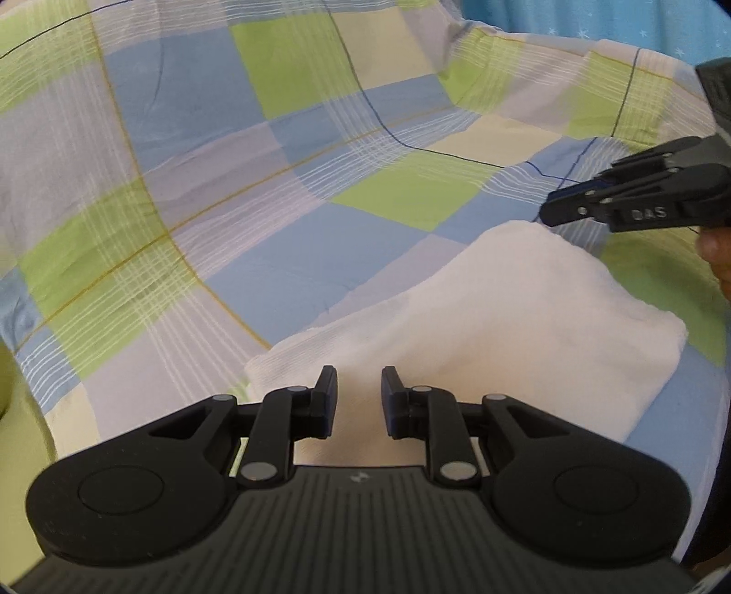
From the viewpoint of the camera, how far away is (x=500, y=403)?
9.1cm

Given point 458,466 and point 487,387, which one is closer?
point 458,466

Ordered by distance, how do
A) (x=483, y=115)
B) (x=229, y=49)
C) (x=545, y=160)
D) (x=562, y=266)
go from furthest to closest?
1. (x=483, y=115)
2. (x=545, y=160)
3. (x=229, y=49)
4. (x=562, y=266)

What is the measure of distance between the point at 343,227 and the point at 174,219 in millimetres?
179

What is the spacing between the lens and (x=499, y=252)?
22.5 centimetres

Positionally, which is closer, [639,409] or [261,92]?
[639,409]

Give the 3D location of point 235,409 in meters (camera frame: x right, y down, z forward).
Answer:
(-0.037, 0.036, 0.093)

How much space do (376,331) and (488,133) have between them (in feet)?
1.36

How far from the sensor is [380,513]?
4.9 centimetres

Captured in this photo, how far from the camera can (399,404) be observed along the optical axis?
0.11m

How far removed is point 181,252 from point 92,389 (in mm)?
169

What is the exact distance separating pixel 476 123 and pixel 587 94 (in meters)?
0.20

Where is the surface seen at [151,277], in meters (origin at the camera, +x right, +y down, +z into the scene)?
(-0.212, -0.013, 0.303)

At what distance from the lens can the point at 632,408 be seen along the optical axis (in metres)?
0.14

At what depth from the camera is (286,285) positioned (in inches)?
11.16

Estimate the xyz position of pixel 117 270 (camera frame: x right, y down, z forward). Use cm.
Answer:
(-24.3, -2.0, 28.0)

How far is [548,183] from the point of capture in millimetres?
322

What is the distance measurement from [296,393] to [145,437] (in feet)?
0.17

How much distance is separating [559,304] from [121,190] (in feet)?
1.27

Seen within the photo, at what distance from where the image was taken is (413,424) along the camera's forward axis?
101 mm

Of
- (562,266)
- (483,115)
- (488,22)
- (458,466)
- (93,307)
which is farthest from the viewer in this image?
(488,22)

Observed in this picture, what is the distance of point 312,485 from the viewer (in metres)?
0.06

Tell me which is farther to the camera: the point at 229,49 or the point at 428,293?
the point at 229,49
